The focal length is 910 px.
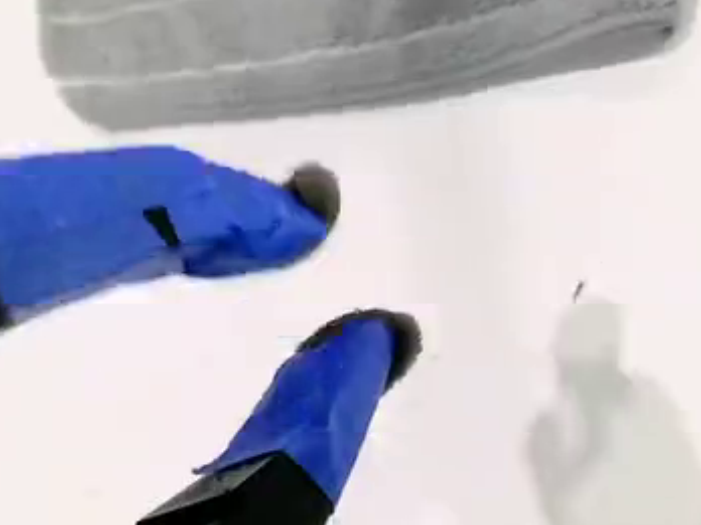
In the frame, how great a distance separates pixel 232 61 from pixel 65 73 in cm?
8.9

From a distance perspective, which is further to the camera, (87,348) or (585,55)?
(87,348)

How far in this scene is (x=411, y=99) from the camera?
26.4cm

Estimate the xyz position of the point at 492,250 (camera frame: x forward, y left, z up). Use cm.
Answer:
(25.8, -4.1, 0.3)

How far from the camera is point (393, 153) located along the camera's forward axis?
0.897 feet

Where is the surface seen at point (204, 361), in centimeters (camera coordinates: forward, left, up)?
(34.2, 5.3, -3.6)

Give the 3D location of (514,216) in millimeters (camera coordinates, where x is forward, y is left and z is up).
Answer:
(251, -46, 13)

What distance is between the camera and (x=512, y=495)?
272 mm

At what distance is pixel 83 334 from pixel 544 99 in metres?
0.227

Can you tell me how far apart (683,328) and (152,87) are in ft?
0.663

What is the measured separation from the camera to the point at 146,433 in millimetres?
371

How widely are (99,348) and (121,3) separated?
137 millimetres

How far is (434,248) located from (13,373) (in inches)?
9.17

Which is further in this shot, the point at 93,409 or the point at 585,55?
the point at 93,409

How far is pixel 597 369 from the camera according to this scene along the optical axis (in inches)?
9.63

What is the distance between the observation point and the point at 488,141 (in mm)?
252

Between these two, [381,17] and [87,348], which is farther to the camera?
[87,348]

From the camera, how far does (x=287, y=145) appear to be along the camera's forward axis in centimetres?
29.9

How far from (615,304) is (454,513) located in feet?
0.303

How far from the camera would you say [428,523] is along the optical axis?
0.294 m

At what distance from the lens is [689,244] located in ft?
0.725
